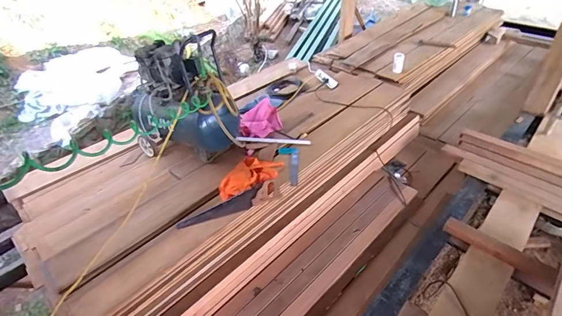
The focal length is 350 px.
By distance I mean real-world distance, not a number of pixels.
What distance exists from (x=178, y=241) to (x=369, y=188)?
1.17 metres

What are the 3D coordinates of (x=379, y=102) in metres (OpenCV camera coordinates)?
(0.661, -0.372, 2.323)

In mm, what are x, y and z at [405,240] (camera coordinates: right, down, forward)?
(653, 435, 1825)

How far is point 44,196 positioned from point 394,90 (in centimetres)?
230.8

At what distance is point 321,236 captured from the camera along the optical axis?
1814 millimetres

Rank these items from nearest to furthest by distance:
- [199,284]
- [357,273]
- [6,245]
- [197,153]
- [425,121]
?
1. [199,284]
2. [357,273]
3. [197,153]
4. [6,245]
5. [425,121]

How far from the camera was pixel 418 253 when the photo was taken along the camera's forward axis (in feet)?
5.43

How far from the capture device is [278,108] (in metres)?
2.30

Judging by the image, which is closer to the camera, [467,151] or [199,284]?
[199,284]

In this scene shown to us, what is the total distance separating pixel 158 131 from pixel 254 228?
0.77 m

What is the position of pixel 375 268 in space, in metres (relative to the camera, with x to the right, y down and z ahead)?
(0.461, 0.540, 1.699)

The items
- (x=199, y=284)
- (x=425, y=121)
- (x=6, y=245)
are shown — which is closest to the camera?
(x=199, y=284)

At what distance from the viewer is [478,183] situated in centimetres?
208.8

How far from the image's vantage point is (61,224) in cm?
171.4

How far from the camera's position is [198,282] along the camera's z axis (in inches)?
59.10

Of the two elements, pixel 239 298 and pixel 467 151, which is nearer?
pixel 239 298

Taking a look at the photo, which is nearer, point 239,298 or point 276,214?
point 239,298

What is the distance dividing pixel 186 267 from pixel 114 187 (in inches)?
28.73

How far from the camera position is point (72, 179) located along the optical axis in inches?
79.74

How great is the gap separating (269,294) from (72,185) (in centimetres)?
131.7

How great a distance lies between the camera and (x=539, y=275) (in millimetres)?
1492

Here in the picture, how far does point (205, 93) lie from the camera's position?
1609 mm

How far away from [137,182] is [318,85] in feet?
4.61
